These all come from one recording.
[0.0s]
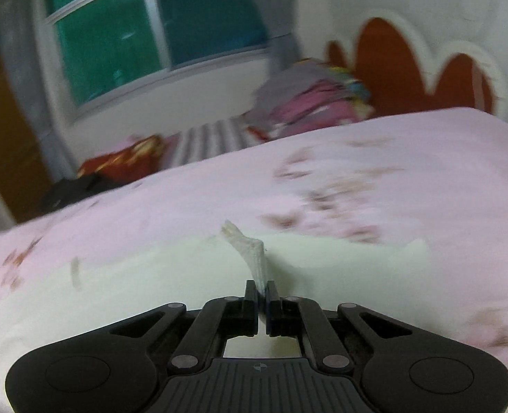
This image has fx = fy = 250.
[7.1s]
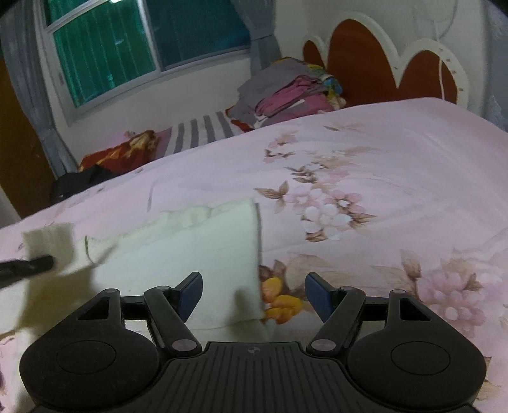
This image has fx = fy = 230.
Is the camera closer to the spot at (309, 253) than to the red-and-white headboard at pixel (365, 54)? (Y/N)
Y

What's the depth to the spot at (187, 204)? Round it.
33 cm

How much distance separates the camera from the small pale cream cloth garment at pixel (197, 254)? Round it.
25 cm

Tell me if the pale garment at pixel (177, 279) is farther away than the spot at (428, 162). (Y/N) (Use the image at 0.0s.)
N

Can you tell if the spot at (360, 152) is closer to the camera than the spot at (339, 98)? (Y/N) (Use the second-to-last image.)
Y

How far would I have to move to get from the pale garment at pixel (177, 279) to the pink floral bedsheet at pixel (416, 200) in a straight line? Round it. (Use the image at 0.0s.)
31 cm

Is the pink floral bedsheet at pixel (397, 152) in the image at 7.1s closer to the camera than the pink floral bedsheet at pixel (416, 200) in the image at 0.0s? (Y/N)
N

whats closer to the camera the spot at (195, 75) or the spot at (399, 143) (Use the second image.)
The spot at (399, 143)

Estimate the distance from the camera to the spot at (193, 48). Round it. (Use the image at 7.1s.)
142 cm

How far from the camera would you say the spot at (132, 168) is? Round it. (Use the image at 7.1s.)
105 cm

